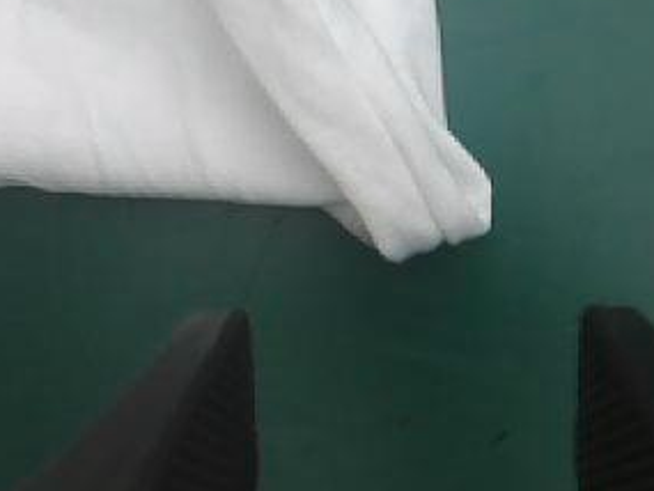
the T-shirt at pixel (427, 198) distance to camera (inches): 9
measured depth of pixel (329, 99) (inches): 9
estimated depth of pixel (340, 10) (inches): 9
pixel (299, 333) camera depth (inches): 9
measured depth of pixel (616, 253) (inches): 9
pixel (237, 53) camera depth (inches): 9
